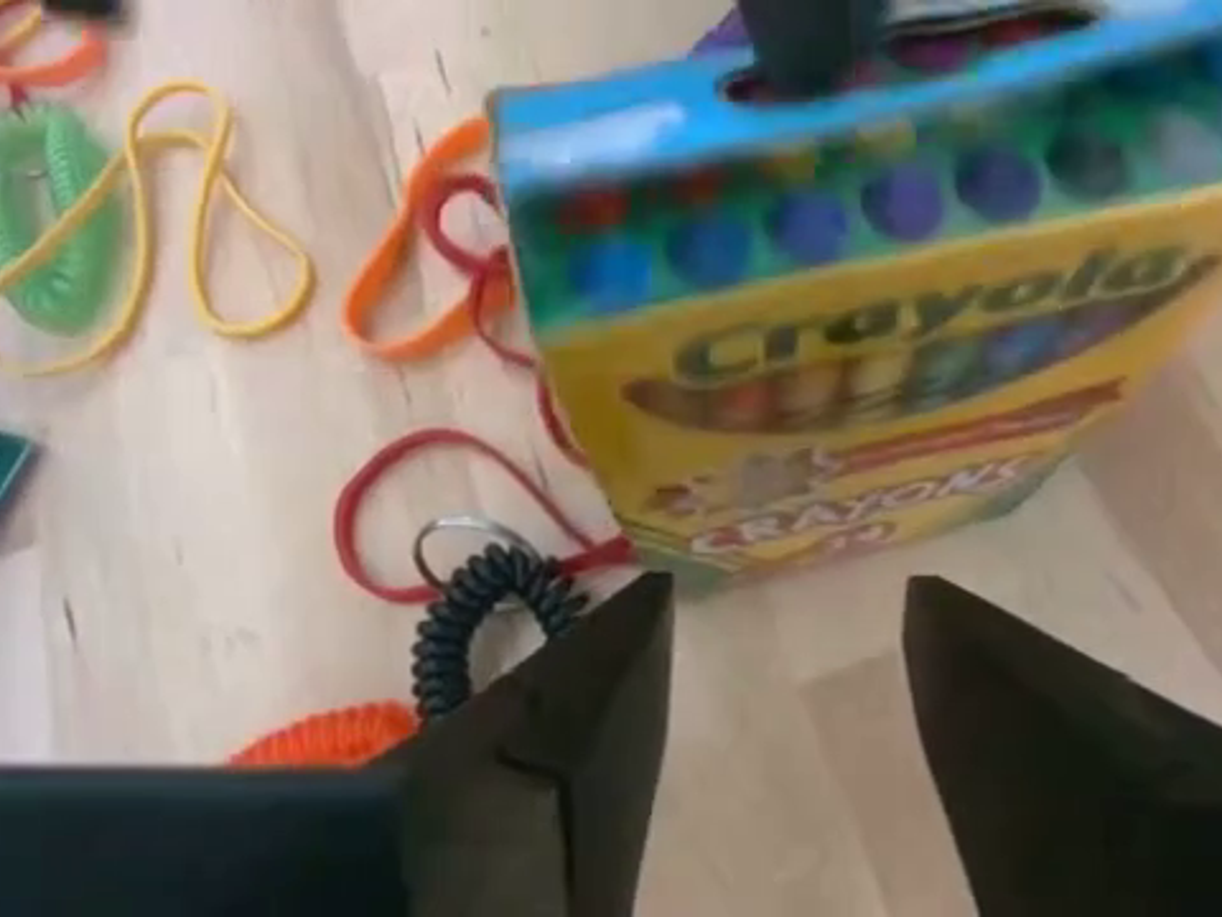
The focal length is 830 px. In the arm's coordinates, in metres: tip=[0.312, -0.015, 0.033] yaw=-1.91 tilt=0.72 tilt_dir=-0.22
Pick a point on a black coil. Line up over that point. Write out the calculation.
Black coil: at (505, 574)
Going straight down, the gripper lands at: (811, 652)
Error right in the picture ≈ -0.056 m
Error up in the picture ≈ 0.013 m
Picture right, in the arm's axes = (cos(yaw), sin(yaw)) = (cos(-1.91), sin(-1.91)) = (-0.333, -0.943)
Picture up, in the arm's axes = (-sin(yaw), cos(yaw)) = (0.943, -0.333)
Move = error right × picture right + error up × picture up = -0.056 × (-0.333, -0.943) + 0.013 × (0.943, -0.333) = (0.031, 0.048) m
New position = tip + move = (0.312, -0.015) + (0.031, 0.048) = (0.343, 0.033) m
Length of the move = √(0.031² + 0.048²) = 0.057 m
Lined up before moving (within 0.02 m)? 0.057 ≥ 0.02, so no
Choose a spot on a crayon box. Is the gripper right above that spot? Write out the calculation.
Crayon box: at (861, 284)
Going straight down, the gripper lands at: (811, 652)
Error right in the picture ≈ 0.006 m
Error up in the picture ≈ 0.016 m
Picture right, in the arm's axes = (cos(yaw), sin(yaw)) = (cos(-1.91), sin(-1.91)) = (-0.333, -0.943)
Picture up, in the arm's axes = (-sin(yaw), cos(yaw)) = (0.943, -0.333)
Move = error right × picture right + error up × picture up = 0.006 × (-0.333, -0.943) + 0.016 × (0.943, -0.333) = (0.013, -0.011) m
New position = tip + move = (0.312, -0.015) + (0.013, -0.011) = (0.325, -0.026) m
Length of the move = √(0.013² + (-0.011)²) = 0.017 m
Lined up (within 0.02 m)? 0.017 < 0.02, so yes
